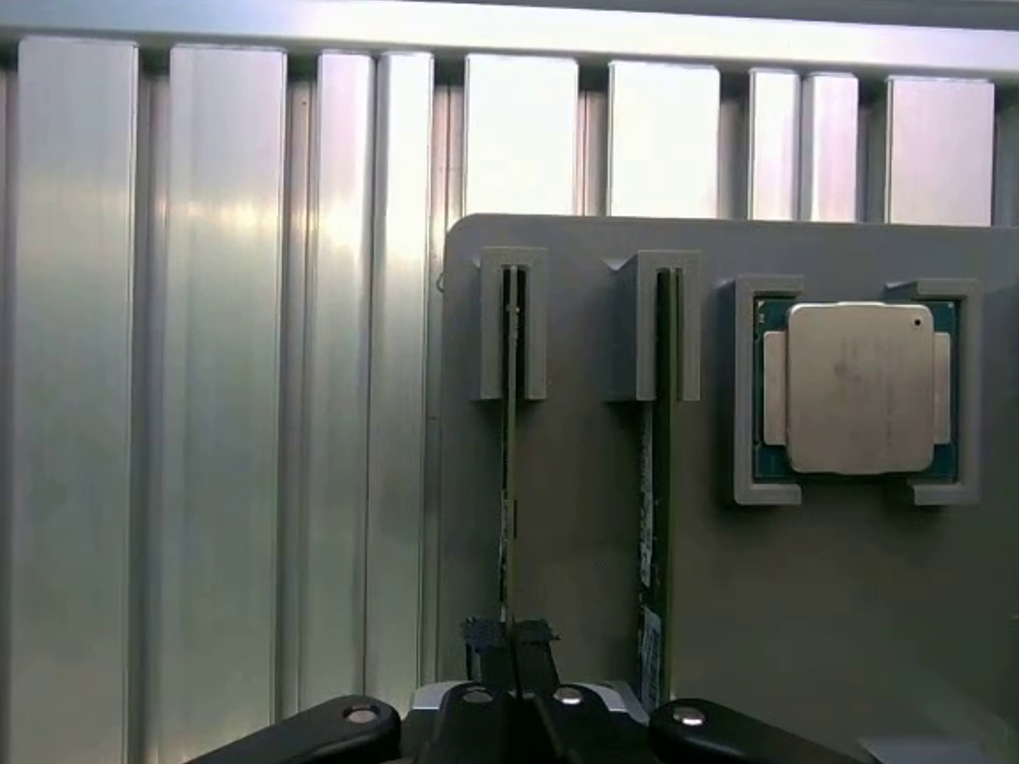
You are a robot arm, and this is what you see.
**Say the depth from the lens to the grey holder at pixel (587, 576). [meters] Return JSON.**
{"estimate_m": 0.185}

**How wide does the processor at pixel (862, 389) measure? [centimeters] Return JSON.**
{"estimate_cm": 5.2}

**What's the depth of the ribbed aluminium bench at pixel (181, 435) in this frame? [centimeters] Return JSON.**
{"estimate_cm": 18.8}

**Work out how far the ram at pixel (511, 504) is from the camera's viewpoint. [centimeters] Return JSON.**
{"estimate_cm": 16.7}

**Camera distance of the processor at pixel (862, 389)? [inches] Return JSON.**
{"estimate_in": 6.8}

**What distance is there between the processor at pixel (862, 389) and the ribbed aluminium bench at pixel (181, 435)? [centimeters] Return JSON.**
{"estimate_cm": 17.7}

